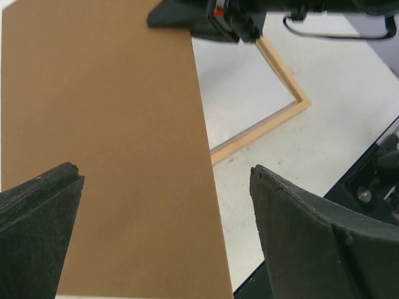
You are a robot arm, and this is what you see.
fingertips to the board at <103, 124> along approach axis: 127 mm.
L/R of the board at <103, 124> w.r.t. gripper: Left.
